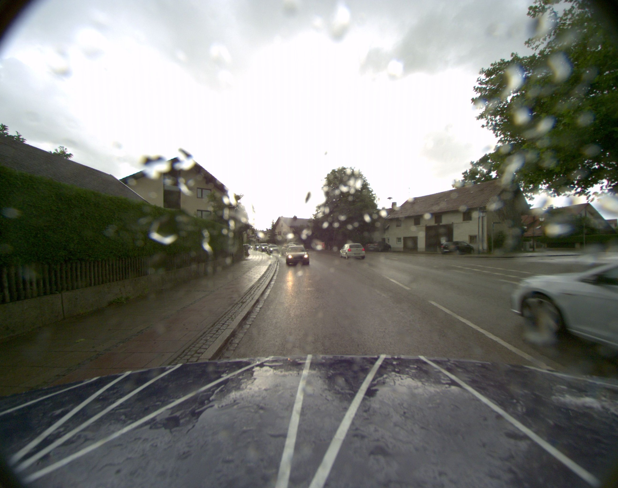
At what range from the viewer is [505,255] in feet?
66.4

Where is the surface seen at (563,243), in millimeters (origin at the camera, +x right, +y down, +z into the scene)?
(40756, -432, 34980)

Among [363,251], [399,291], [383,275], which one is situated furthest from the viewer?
[363,251]

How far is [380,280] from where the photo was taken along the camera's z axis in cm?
930

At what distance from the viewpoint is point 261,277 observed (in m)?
10.3

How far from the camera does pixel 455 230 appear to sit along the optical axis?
26800 mm

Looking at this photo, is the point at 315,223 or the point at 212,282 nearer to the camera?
the point at 212,282

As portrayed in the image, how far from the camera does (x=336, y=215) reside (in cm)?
3532

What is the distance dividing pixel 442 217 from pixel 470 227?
3630 mm

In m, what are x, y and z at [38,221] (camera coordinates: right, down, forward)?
(-4.56, -0.43, 3.65)

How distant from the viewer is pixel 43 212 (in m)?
3.73

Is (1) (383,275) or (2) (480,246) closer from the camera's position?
(1) (383,275)

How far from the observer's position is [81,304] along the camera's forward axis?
4.39 meters

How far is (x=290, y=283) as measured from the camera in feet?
30.3

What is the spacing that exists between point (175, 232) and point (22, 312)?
4482 mm

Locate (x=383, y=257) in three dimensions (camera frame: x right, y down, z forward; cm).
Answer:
(738, 108, 2180)

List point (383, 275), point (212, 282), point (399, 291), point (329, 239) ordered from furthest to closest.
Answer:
point (329, 239) > point (383, 275) > point (212, 282) > point (399, 291)

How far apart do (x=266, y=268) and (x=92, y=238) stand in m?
9.50

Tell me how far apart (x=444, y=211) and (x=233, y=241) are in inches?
993

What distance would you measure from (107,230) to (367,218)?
3456 centimetres

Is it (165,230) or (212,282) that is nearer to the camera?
(165,230)

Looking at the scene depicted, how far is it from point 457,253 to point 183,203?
3244cm

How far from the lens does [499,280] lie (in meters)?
8.43
